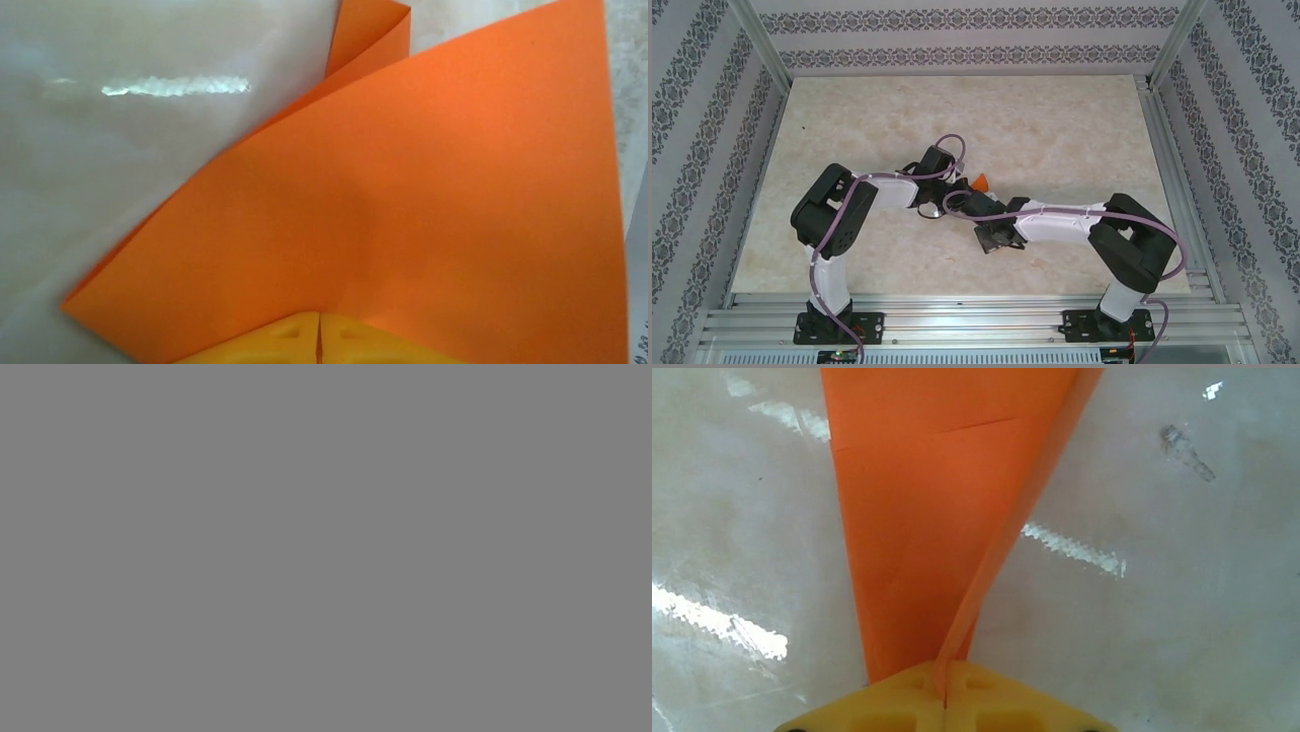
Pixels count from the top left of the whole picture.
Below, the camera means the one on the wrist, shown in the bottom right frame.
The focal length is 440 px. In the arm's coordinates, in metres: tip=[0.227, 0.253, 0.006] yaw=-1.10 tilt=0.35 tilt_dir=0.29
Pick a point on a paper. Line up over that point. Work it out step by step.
Paper: at (934, 469)
Spot straight below the gripper: (947, 682)
Error right in the image ≈ -0.003 m
Error up in the image ≈ 0.045 m
Image right, in the arm's axes = (cos(yaw), sin(yaw)) = (cos(-1.10), sin(-1.10)) = (0.454, -0.891)
Image up, in the arm's axes = (-sin(yaw), cos(yaw)) = (0.891, 0.454)
Move = error right × image right + error up × image up = -0.003 × (0.454, -0.891) + 0.045 × (0.891, 0.454) = (0.039, 0.023) m
Goal = tip + move = (0.227, 0.253) + (0.039, 0.023) = (0.266, 0.276) m
Distance to move = √(0.039² + 0.023²) = 0.045 m
Lined up before the move (within 0.02 m)? 0.045 ≥ 0.02, so no
